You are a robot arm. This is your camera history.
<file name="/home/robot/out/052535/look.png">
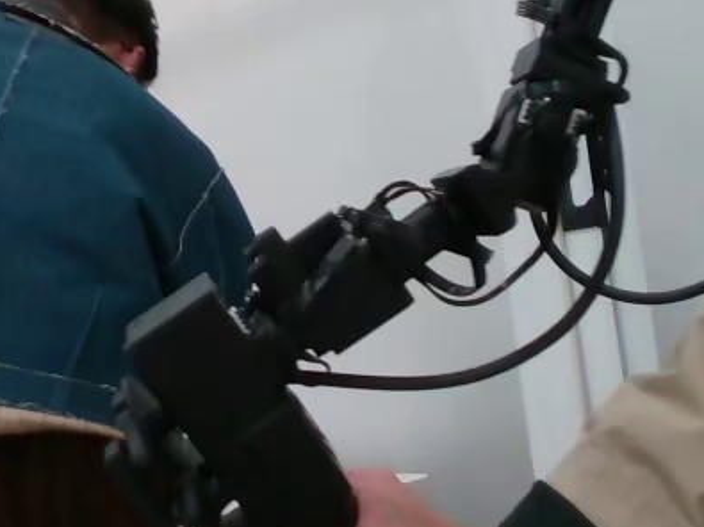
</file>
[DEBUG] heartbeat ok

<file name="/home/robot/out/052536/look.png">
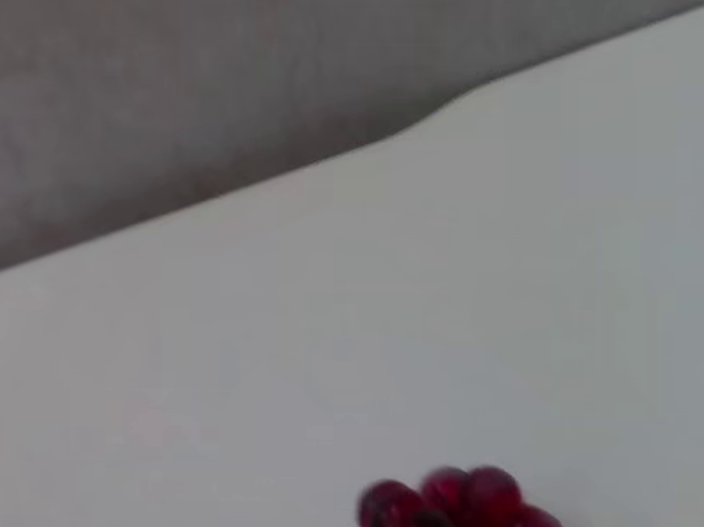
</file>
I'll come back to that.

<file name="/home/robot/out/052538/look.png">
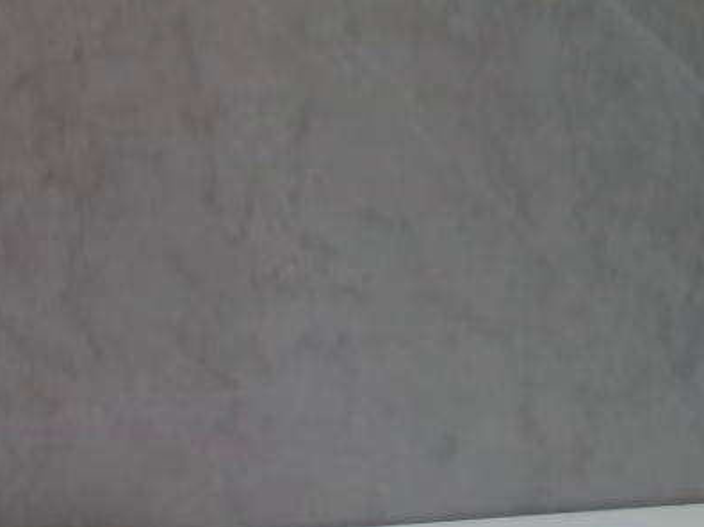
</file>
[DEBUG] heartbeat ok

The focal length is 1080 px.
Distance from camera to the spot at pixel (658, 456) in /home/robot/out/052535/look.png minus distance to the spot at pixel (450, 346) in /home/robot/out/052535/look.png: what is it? -1.14 m
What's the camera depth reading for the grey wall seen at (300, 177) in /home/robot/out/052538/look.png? 0.52 m
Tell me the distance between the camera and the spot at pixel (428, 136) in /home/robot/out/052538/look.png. 0.52 m
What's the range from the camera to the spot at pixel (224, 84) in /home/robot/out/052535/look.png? 1.85 m
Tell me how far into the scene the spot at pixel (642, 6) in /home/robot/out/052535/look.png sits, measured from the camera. 1.31 m
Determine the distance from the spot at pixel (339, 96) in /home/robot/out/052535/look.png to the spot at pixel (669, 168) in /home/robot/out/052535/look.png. 0.59 m
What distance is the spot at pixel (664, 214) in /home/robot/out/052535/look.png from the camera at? 1.29 m
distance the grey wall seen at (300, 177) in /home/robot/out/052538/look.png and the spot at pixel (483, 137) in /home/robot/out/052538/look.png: 0.09 m
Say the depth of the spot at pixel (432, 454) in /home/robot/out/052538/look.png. 0.56 m
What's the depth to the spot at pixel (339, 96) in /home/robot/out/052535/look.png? 1.70 m
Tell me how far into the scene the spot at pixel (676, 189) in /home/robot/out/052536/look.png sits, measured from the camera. 0.41 m
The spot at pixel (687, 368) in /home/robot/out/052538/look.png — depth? 0.54 m
